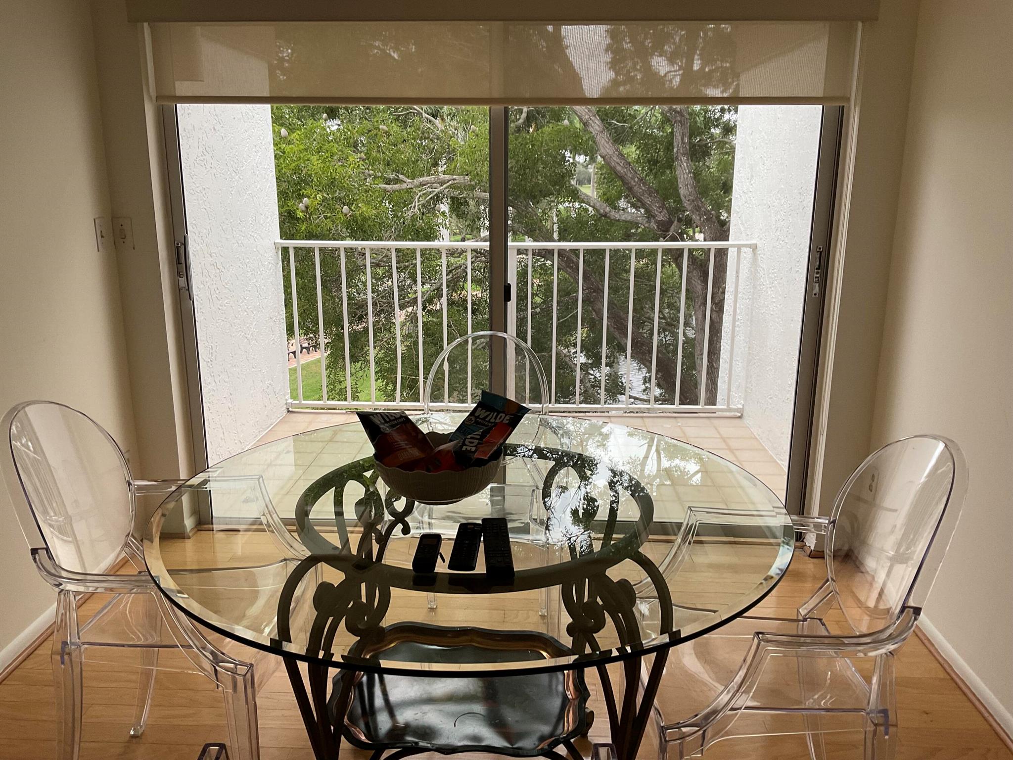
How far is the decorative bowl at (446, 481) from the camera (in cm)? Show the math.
Endpoints: (376, 462), (476, 494)
Physical size ≈ 22.9 cm
Size in pixels = √((476 - 376)² + (494 - 462)²) = 105 px
Focal length ≈ 850 px
Depth = focal length · physical size / size in pixels = 850 · 22.9 / 105 = 185.4 cm
